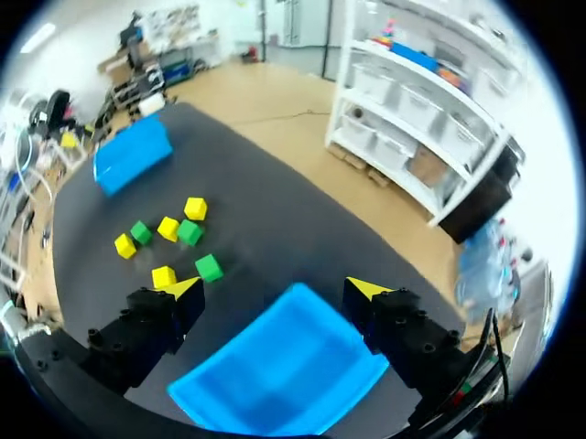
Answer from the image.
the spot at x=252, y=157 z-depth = 0.428 m
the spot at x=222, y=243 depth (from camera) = 0.314 m
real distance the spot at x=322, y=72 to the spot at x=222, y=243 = 3.518 m
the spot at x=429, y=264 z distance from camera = 1.034 m
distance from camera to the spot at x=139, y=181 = 0.388 m
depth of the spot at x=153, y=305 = 0.057 m
